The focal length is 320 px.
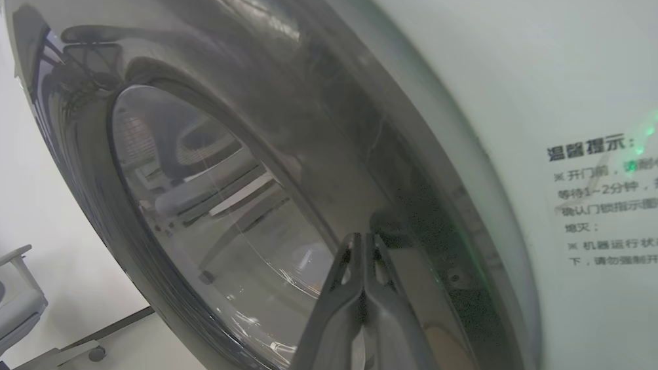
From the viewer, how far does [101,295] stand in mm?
1542

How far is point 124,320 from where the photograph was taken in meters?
1.577

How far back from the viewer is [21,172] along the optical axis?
1.328 m

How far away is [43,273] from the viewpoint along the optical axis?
58.67 inches

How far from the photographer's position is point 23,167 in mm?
1322

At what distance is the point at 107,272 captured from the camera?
1495mm

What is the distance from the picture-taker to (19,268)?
1387 millimetres

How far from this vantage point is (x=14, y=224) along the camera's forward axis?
139.6cm
